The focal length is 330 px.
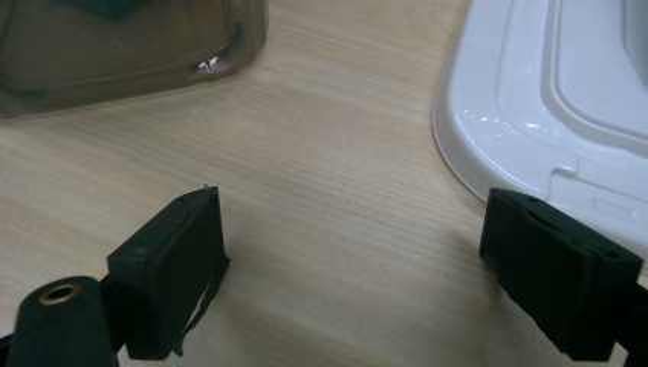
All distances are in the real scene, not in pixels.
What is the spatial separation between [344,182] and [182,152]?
6.1 cm

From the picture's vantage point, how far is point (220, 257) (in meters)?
0.096

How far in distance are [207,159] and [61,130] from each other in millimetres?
60

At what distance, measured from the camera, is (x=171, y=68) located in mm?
140

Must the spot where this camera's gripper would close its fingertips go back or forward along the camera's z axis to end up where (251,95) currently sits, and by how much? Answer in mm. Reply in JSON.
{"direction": "forward", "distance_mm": 23}

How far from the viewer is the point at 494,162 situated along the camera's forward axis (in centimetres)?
10.5

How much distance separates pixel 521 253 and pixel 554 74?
89mm

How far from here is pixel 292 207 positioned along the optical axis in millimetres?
112

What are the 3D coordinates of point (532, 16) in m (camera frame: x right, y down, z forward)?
(0.092, -0.074, 0.145)

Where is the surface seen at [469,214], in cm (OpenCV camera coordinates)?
(4.9, 1.1, 11.0)

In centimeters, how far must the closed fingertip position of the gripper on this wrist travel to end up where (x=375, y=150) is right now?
2.3

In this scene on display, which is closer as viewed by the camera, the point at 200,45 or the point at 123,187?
the point at 123,187

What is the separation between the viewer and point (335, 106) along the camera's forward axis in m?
0.133

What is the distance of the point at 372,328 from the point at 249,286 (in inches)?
1.48

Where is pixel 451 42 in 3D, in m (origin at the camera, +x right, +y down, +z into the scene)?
(0.058, -0.064, 0.151)

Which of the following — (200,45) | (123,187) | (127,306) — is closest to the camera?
(127,306)

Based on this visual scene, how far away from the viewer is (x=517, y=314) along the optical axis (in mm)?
95

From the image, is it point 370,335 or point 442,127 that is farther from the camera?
point 442,127

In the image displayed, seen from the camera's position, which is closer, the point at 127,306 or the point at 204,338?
the point at 127,306

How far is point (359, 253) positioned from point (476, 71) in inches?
3.23

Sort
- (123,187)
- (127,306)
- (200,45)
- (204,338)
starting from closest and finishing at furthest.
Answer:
(127,306)
(204,338)
(123,187)
(200,45)

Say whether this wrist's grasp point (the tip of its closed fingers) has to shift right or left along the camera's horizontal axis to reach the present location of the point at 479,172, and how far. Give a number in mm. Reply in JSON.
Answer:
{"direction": "right", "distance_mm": 42}

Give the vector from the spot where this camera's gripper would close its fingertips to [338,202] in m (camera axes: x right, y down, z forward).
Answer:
(-0.004, 0.000, 0.000)

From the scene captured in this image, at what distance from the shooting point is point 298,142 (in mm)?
124

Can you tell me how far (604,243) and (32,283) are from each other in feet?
0.479

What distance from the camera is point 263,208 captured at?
112mm

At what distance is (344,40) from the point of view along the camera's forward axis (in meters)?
0.151
